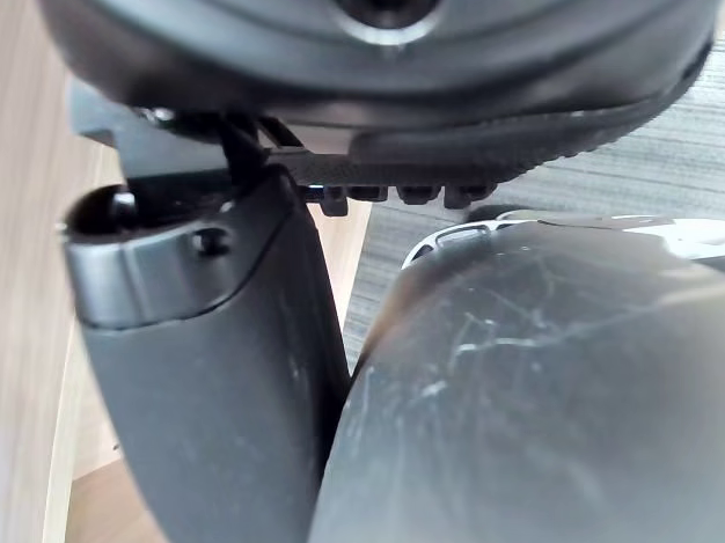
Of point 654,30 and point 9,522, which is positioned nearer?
point 654,30

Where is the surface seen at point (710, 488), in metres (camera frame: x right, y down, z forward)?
(0.043, 0.027, 0.041)

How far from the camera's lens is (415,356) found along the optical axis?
0.070 metres

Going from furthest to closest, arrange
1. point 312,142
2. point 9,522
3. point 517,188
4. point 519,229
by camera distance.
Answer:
1. point 517,188
2. point 9,522
3. point 519,229
4. point 312,142

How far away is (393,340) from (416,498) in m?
0.033

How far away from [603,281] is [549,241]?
0.072ft

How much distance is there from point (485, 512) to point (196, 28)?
6.7cm

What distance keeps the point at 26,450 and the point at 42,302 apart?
0.134 m

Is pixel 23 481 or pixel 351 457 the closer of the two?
pixel 351 457

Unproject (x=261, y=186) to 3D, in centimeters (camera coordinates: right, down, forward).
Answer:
(-1.6, -1.3, 5.5)

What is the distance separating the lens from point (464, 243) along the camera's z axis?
108mm

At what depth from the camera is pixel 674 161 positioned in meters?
0.469

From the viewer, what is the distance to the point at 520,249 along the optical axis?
88 millimetres

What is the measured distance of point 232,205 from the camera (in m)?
0.050

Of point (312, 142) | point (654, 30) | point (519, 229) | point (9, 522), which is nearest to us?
point (654, 30)

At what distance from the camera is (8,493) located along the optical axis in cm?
30.7

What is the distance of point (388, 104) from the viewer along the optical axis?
1.80 inches

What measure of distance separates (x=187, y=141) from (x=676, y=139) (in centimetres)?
63.7

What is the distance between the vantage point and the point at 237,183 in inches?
2.18

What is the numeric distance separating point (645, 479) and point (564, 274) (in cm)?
4.0

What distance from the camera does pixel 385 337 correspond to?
3.22 inches

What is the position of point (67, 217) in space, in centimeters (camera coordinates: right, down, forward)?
(-4.2, -0.8, 5.1)

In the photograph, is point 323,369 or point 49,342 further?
point 49,342
